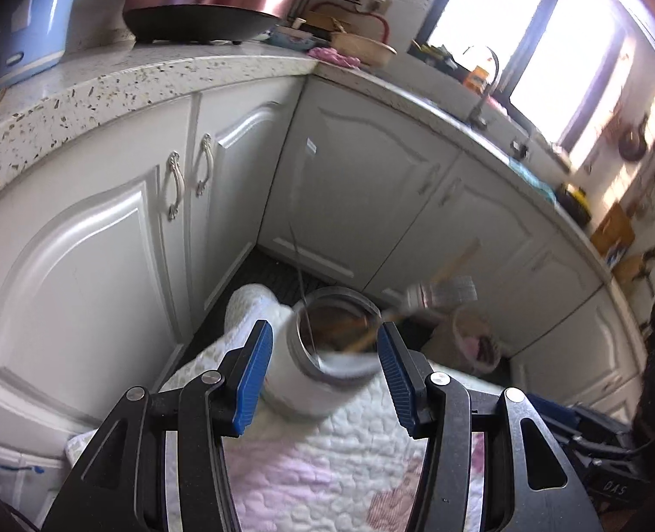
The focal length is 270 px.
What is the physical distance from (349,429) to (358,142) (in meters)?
0.667

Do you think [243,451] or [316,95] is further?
[316,95]

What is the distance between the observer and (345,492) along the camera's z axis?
0.208 metres

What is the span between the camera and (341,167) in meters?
0.732

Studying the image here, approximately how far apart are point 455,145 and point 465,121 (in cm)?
47.9

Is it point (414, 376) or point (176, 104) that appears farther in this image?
point (176, 104)

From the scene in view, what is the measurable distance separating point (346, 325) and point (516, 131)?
1.252 meters

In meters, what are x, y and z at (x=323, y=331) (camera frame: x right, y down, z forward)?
(-0.003, 0.055, 0.218)

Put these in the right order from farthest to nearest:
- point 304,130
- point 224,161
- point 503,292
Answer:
point 503,292, point 304,130, point 224,161

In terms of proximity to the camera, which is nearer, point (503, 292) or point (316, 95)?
point (316, 95)

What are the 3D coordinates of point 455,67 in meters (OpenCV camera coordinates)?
(0.572, -0.877, 0.823)

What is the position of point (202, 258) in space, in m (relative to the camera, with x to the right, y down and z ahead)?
(-0.274, -0.016, 0.538)

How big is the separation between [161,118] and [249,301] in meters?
0.280

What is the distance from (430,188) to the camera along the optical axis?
70.0 cm

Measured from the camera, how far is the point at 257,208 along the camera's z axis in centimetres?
80.6

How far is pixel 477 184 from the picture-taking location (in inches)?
25.47

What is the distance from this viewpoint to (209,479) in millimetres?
40

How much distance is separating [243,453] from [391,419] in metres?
0.182

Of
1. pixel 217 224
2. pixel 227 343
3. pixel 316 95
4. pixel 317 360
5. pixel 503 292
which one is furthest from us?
pixel 503 292

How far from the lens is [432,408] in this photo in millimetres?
70

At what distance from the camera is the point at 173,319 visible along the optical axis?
0.490 meters

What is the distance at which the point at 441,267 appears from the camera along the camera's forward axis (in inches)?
34.39

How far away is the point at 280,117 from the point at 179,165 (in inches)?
14.41
